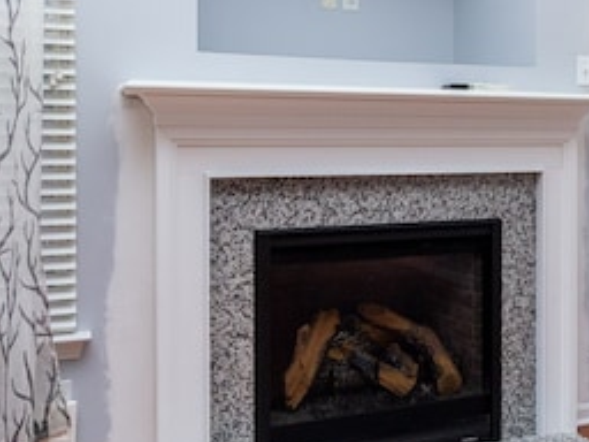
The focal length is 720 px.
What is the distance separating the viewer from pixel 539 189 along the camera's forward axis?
8.22ft

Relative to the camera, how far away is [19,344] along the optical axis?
1.98 m

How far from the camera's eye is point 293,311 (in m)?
2.45

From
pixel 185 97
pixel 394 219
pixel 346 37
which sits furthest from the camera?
pixel 346 37

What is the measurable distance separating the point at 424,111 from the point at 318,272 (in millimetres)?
643

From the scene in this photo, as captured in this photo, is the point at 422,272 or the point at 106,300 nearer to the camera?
the point at 106,300

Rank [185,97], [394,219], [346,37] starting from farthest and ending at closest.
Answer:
[346,37]
[394,219]
[185,97]

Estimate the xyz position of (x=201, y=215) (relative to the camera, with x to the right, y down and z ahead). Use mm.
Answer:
(-267, -22, 2130)

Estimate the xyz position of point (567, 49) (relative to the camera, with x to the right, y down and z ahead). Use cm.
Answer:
(99, -62, 251)

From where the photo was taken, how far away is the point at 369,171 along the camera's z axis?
2.26 metres

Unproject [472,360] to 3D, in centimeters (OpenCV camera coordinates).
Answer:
(64, 49, 259)

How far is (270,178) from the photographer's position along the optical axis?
2.22 metres

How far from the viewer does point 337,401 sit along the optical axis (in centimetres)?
253

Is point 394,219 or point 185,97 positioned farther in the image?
point 394,219

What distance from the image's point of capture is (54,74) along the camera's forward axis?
2.01 m

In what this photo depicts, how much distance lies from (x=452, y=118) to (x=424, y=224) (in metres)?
0.36

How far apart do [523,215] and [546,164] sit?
197 mm

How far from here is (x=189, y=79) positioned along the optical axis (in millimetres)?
2119

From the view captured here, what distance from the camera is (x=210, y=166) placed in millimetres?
2121

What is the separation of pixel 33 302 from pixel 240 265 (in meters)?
0.58

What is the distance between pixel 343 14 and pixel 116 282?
4.70ft

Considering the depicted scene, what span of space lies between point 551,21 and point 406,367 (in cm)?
134

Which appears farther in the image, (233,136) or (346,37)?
(346,37)
